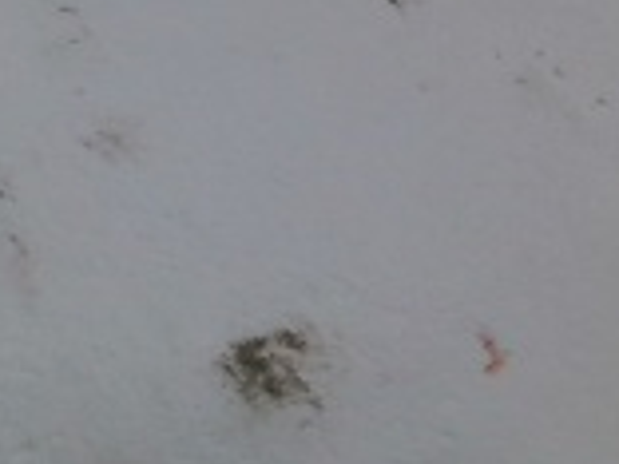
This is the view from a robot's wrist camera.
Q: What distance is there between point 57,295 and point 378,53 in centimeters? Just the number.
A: 14.2
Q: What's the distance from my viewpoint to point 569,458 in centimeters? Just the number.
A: 20.8
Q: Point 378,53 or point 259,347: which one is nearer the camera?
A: point 259,347
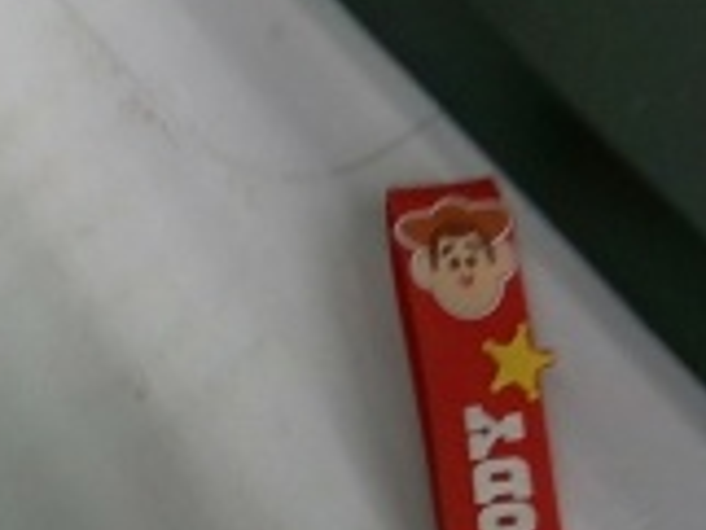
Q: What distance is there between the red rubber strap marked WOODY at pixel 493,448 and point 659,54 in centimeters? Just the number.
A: 7.7
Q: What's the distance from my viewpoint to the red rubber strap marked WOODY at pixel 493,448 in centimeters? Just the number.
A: 14.0
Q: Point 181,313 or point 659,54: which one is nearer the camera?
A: point 181,313
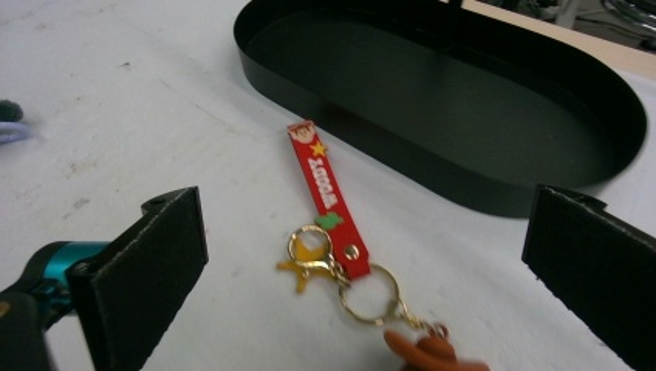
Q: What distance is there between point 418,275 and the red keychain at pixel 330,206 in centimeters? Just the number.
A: 5.9
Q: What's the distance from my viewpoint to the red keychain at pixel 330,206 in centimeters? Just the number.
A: 18.8
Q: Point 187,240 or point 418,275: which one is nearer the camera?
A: point 187,240
